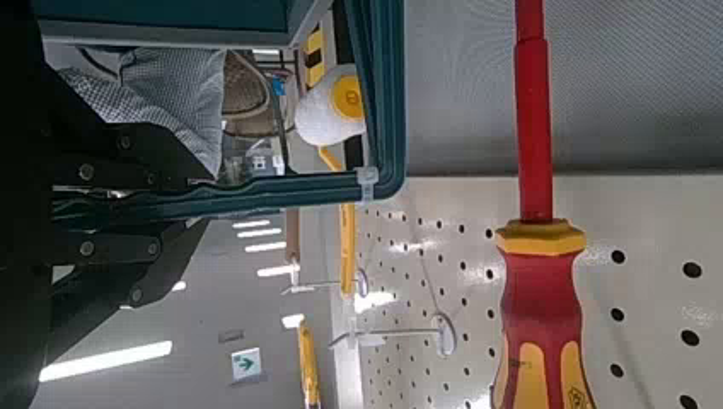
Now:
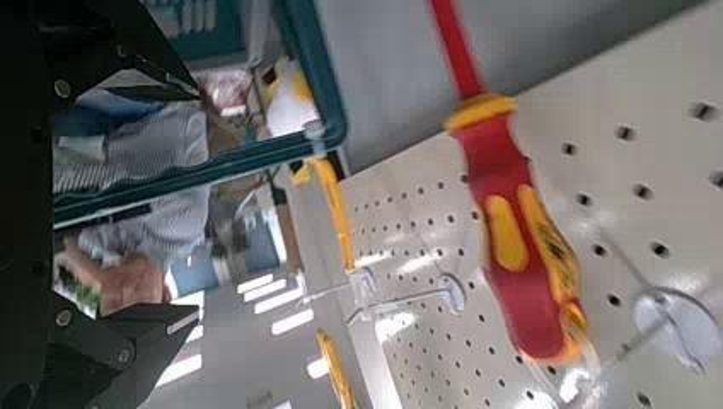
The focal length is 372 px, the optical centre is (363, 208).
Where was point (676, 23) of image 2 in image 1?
out of view
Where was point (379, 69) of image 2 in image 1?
[429, 76]
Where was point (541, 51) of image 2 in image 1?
[618, 130]
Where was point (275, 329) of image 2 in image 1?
[260, 273]
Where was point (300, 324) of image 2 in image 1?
[284, 273]
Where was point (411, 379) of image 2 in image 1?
[379, 389]
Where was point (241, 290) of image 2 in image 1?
[236, 227]
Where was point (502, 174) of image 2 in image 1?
[547, 323]
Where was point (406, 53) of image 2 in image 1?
[463, 71]
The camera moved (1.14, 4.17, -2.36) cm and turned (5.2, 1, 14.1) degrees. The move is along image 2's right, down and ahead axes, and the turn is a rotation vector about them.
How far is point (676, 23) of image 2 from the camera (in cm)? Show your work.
Same point in image 1: out of view, so can't triangulate
Depth by eye: about 15.0 cm
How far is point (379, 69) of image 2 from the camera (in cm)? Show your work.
Same point in image 1: (429, 76)
Lens distortion: small
Without the rotation = (429, 76) rotated by (-5.2, -1, -14.1) degrees = (392, 102)
Parallax in y = 102 - 69 = 33 px
Pixels from centre = 102 - 208 = -106 px
Depth = (focal length * move down - pixels from centre * move ahead) / parallax = (372 * 4.17 - (-106) * (-2.36)) / 33 = (1551.24 - 250.16) / 33 = 1301.08 / 33 = 39.4 cm
